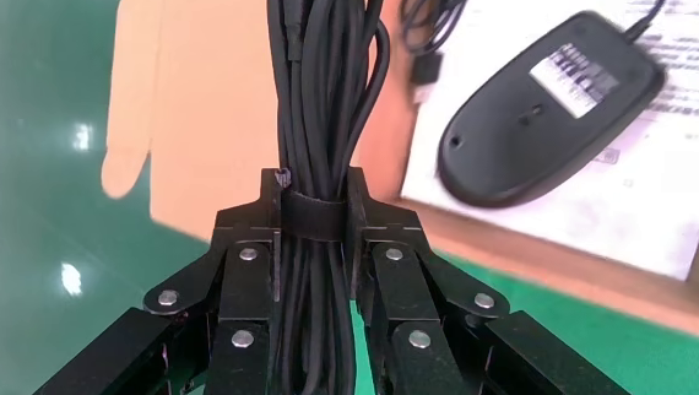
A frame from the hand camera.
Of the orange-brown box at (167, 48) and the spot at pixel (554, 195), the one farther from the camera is the orange-brown box at (167, 48).
